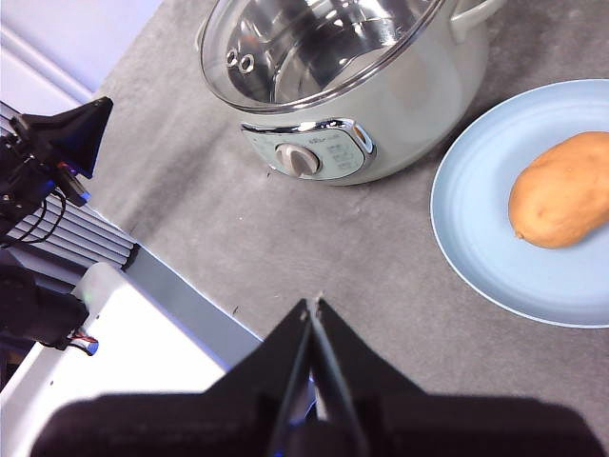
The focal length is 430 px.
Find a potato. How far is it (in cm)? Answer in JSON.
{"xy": [559, 197], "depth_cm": 28.7}
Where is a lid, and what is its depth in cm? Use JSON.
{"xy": [278, 56], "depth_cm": 44.3}
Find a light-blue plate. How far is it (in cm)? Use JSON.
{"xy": [553, 286], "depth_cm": 31.3}
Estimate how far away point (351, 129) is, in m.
0.33
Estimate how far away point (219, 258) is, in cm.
47.3
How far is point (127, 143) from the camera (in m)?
0.65
